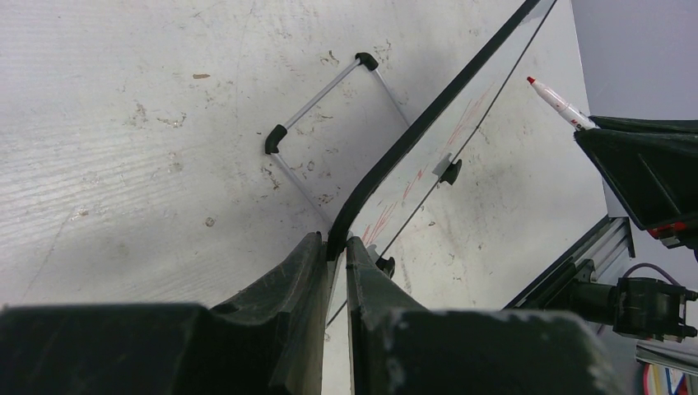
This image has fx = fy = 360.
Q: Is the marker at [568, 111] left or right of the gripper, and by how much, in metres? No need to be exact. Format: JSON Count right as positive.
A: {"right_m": 0.16}
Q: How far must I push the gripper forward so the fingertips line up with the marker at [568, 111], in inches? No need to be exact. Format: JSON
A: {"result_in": 5}
